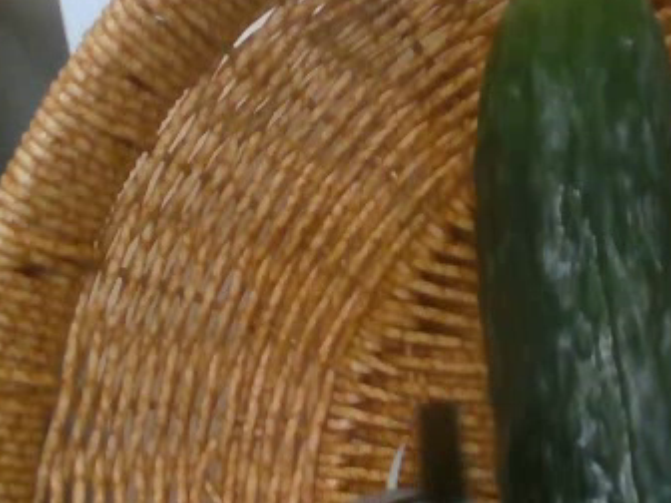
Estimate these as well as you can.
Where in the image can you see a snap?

not in this picture

